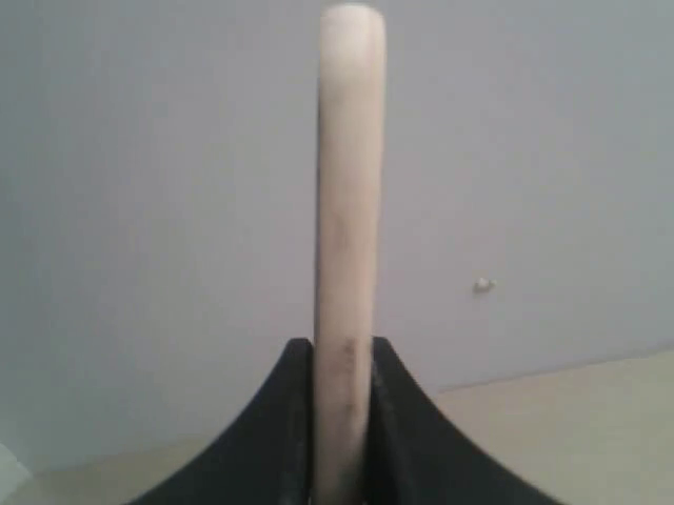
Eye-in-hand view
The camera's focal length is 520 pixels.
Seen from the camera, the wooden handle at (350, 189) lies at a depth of 0.08 m.
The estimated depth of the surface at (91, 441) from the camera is 0.92 m.
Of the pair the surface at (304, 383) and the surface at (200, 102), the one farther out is the surface at (200, 102).
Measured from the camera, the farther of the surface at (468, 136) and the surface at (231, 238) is the surface at (231, 238).
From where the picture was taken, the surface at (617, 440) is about 0.44 m away.
